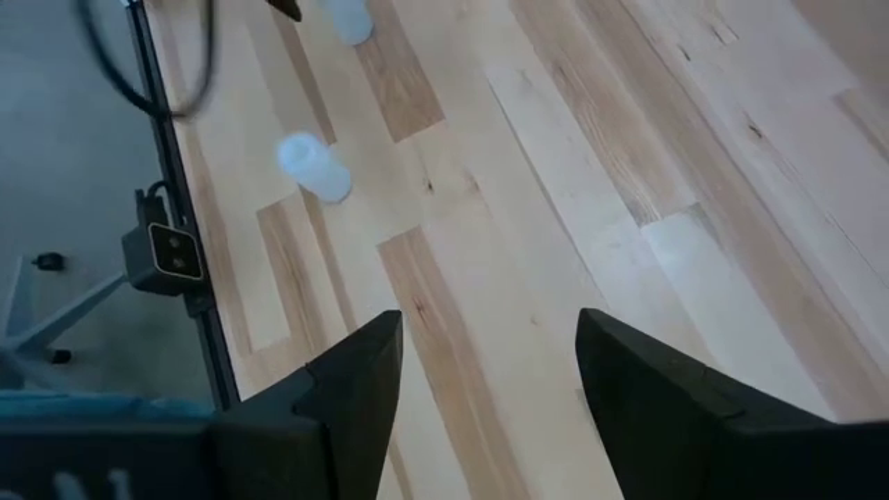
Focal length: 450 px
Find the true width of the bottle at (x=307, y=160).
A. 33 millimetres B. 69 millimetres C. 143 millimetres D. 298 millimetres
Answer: A
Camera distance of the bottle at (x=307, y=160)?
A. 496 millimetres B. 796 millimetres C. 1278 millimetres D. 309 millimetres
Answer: D
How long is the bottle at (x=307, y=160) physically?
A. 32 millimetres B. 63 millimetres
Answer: B
